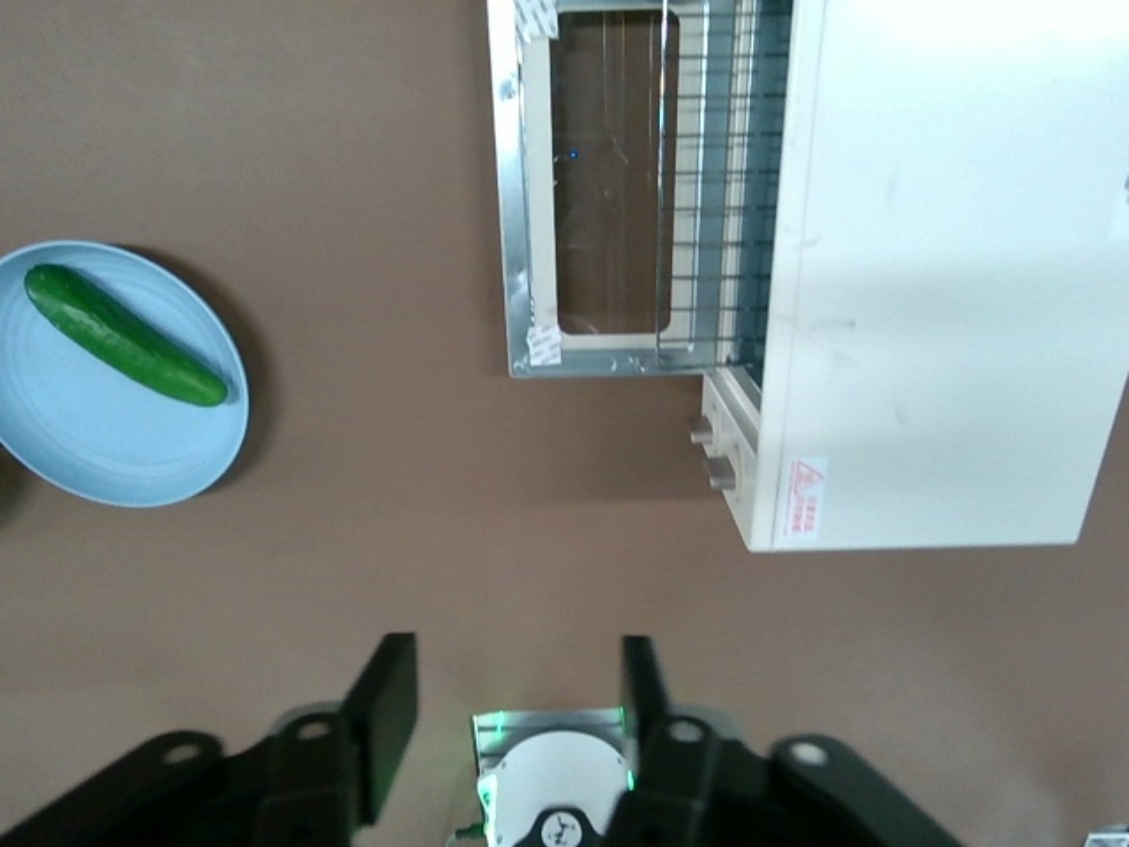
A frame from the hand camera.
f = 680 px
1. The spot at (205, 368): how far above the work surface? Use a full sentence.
Relative to the work surface, the height of the spot at (205, 368) is 2.1 cm.
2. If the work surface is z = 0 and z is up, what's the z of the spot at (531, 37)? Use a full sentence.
Measured up from the work surface, the spot at (531, 37) is at 3.5 cm.
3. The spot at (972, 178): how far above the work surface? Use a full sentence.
Measured up from the work surface, the spot at (972, 178) is at 21.0 cm.
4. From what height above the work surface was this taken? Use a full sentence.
The lens's height over the work surface is 55.5 cm.
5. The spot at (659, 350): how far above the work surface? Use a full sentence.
Relative to the work surface, the height of the spot at (659, 350) is 3.8 cm.
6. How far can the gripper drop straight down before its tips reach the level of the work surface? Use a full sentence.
The fingertips are 43.1 cm off the work surface.
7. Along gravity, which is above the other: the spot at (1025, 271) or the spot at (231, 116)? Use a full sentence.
The one that's higher is the spot at (1025, 271).
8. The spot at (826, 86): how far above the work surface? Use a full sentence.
Relative to the work surface, the height of the spot at (826, 86) is 20.8 cm.
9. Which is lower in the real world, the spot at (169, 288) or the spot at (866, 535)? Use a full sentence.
Of the spot at (169, 288) and the spot at (866, 535), the spot at (169, 288) is lower.
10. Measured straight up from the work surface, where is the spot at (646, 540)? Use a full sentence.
Relative to the work surface, the height of the spot at (646, 540) is 0.0 cm.
